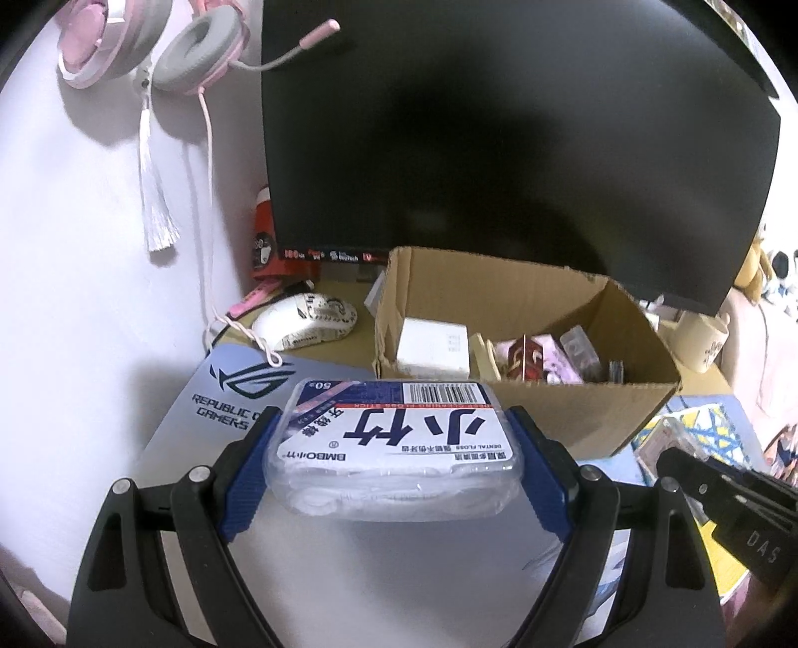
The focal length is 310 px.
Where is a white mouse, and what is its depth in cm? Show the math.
Pixel: (308, 318)
Endpoints: (298, 294), (309, 345)
Apparent size = √((309 - 298)² + (345 - 294)²) = 52 px
True size ≈ 5.5 cm
Depth = focal length · true size / apparent size = 310 · 5.5 / 52 = 32.8 cm
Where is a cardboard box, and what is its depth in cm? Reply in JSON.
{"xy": [499, 298], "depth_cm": 28.8}
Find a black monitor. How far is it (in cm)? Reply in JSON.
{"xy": [608, 138], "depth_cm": 17.3}
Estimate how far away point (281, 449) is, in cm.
8.7
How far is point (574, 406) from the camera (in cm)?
15.3
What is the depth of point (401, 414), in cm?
10.3
